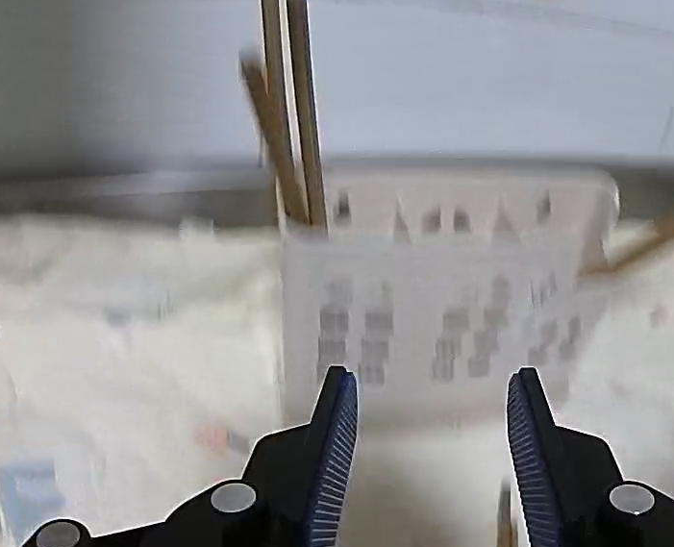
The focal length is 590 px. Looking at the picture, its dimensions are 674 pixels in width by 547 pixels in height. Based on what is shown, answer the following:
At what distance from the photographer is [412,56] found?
14.12 inches

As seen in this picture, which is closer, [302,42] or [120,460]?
[302,42]

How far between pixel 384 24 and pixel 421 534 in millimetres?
299

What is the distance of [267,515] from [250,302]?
0.30 m

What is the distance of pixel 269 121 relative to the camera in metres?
0.21

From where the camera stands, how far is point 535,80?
385mm

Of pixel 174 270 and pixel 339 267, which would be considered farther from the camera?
pixel 174 270

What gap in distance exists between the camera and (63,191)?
335mm

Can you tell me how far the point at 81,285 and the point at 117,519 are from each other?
143 mm

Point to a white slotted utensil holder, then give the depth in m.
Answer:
(436,288), 0.282 m

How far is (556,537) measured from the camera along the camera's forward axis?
2.92 inches

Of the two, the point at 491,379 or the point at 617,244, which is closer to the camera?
the point at 491,379

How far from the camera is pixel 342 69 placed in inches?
14.00

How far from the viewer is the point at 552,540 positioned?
0.08 metres

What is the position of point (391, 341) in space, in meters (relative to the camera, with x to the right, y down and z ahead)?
(0.028, 0.035, 0.303)

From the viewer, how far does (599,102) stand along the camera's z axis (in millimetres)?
404

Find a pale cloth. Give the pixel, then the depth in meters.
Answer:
[119, 327], 0.369 meters

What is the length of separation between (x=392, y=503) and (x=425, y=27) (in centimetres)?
28.6

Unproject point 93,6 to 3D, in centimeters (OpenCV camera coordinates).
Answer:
(-14.7, -15.0, 29.9)
